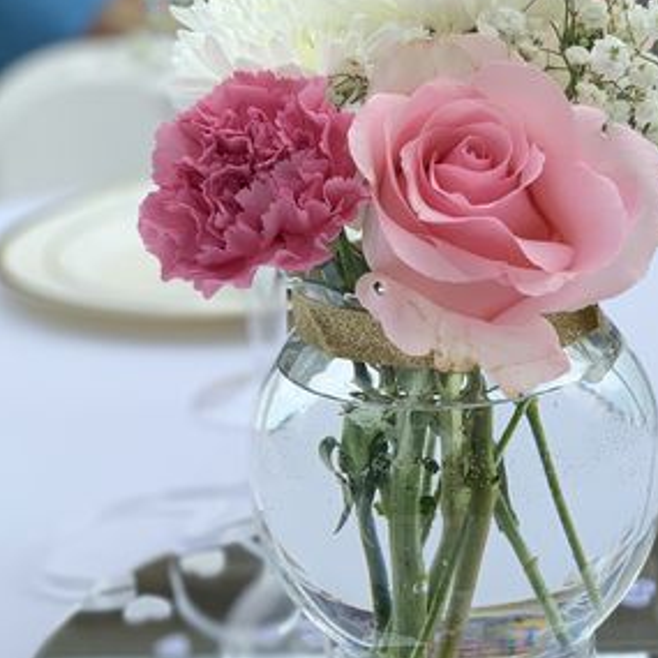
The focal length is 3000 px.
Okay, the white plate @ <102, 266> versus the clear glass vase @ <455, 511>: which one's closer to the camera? Should be the clear glass vase.
